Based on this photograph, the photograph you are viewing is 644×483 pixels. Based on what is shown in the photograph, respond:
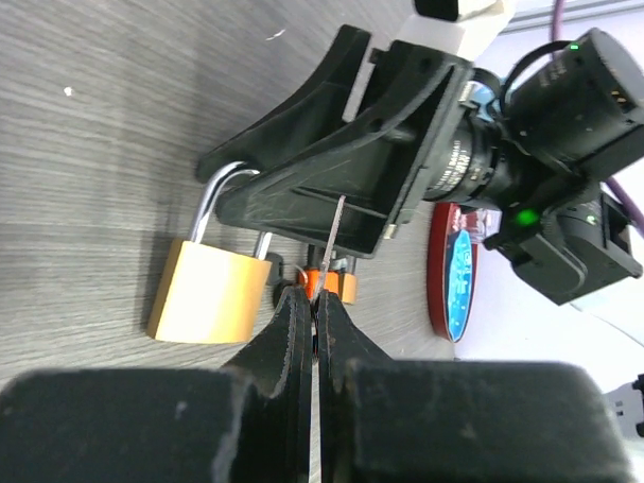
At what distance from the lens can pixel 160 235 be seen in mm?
208

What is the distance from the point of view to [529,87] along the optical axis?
0.229m

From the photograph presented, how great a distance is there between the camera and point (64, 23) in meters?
0.164

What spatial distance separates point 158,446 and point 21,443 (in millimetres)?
10

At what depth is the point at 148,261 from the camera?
203 mm

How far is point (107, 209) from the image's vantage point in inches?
7.23

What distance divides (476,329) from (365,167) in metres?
0.797

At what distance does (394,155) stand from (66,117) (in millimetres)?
139

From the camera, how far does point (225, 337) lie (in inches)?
8.91

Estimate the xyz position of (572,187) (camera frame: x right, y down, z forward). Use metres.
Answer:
(0.139, -0.030, 0.230)

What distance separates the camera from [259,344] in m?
0.092

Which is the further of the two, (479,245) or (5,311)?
(479,245)

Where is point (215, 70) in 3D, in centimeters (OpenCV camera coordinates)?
(-6.0, -9.7, 23.6)

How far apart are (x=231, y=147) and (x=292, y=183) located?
0.051m

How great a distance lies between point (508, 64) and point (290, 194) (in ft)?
2.882

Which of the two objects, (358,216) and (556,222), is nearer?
(358,216)

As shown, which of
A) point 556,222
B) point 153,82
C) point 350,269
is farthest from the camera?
point 350,269

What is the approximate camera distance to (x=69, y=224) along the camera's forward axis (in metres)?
0.169

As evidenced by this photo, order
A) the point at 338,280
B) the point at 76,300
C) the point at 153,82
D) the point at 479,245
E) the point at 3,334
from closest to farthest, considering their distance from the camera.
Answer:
the point at 3,334
the point at 76,300
the point at 153,82
the point at 338,280
the point at 479,245

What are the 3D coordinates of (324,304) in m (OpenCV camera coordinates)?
(0.001, 0.018, 0.122)

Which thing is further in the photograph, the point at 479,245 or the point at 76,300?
the point at 479,245

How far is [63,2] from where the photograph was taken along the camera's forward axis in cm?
16.3

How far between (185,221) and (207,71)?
3.32 inches
